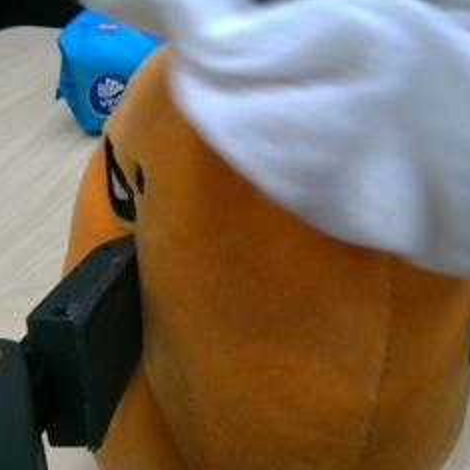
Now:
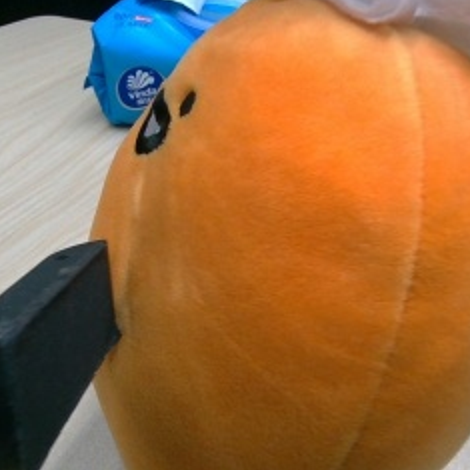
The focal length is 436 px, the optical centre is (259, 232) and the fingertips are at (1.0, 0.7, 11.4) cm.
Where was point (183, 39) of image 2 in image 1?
[148, 43]
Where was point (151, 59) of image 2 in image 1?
[118, 66]
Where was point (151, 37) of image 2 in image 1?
[116, 44]
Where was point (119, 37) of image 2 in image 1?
[85, 46]
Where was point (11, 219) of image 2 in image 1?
out of view
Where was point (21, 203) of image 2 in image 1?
[0, 218]
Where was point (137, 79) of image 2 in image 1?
[106, 86]
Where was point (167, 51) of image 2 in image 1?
[133, 57]
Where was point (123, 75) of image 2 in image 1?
[92, 83]
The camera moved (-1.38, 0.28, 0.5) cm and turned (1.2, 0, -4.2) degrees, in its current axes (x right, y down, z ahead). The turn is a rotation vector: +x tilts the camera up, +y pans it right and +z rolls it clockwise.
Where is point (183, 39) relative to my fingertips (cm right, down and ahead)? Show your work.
Match in image 1: (148, 43)
Lens distortion: small
Corrected for the turn = (148, 43) rotated by (-1.2, 0, 4.2) degrees = (163, 46)
Parallax in x = 163 - 183 = -20 px
Pixels from centre = 163 - 259 = -96 px
Depth = (focal length * move right - pixels from centre * move ahead) / parallax = (436 * (-1.38) - (-96) * 0.5) / (-20) = (-601.68 - (-48)) / (-20) = -553.68 / (-20) = 27.7 cm
Right of the camera: about -4.9 cm
Down from the camera: about -12.4 cm
Offset = (right, down, depth) - fingertips = (-4.9, -12.4, 27.7) - (1.0, 0.7, 11.4) = (-5.9, -13.1, 16.3) cm
Would the fingertips close on that exact spot? no
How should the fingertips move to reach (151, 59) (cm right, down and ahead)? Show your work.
Match in image 1: (118, 66)
Lens distortion: small
Corrected for the turn = (118, 66) rotated by (-1.2, 0, 4.2) degrees = (131, 67)
Parallax in x = 131 - 151 = -20 px
Pixels from centre = 131 - 259 = -128 px
Depth = (focal length * move right - pixels from centre * move ahead) / parallax = (436 * (-1.38) - (-128) * 0.5) / (-20) = (-601.68 - (-64)) / (-20) = -537.68 / (-20) = 26.9 cm
Right of the camera: about -6.8 cm
Down from the camera: about -10.8 cm
Offset = (right, down, depth) - fingertips = (-6.8, -10.8, 26.9) - (1.0, 0.7, 11.4) = (-7.8, -11.5, 15.5) cm
Would the fingertips close on that exact spot? no
